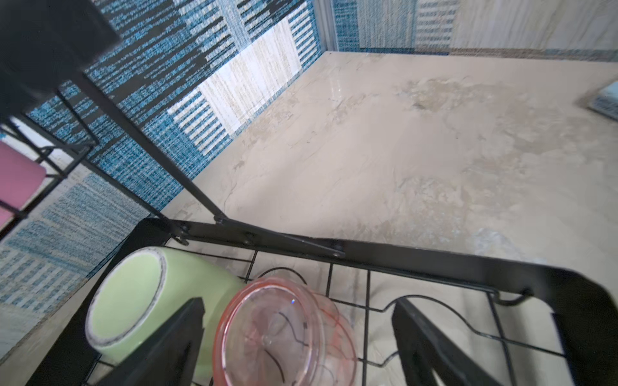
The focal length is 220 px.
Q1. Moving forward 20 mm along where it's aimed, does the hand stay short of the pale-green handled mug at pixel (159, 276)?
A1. yes

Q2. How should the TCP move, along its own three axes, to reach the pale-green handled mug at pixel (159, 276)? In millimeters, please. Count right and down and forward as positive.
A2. -90, 23, 38

